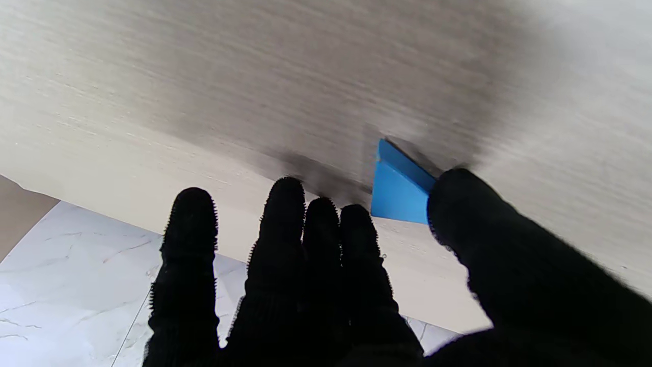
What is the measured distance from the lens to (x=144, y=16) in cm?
7.6

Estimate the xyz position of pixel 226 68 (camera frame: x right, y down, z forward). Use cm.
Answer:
(-2.8, -3.7, 8.5)

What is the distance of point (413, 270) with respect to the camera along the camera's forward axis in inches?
8.69

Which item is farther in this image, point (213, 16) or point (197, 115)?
point (197, 115)

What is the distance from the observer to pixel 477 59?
0.204 feet

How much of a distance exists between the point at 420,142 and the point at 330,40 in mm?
44

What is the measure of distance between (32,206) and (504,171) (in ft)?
1.981

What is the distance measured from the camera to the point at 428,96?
2.93 inches

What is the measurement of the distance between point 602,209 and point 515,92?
0.067 m

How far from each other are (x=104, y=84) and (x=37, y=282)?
1.511ft

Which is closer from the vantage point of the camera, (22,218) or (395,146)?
(395,146)

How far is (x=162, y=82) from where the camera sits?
9.9 centimetres

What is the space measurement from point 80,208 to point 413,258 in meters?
0.506

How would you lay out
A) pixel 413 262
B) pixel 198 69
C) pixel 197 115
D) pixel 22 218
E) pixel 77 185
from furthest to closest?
1. pixel 22 218
2. pixel 77 185
3. pixel 413 262
4. pixel 197 115
5. pixel 198 69

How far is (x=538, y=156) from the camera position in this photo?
82 millimetres

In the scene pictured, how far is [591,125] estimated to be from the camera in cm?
6.9

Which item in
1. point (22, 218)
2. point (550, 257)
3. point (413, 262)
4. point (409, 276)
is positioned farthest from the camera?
point (22, 218)

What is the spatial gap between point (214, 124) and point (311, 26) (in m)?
0.065

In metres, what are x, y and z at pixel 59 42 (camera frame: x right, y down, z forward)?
(-0.090, -0.051, 0.095)

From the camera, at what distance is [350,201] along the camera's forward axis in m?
0.138

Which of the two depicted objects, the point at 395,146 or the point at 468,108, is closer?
the point at 468,108

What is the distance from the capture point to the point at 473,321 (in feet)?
1.165

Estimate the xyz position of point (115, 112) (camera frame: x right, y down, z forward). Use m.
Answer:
(-0.093, -0.035, 0.127)
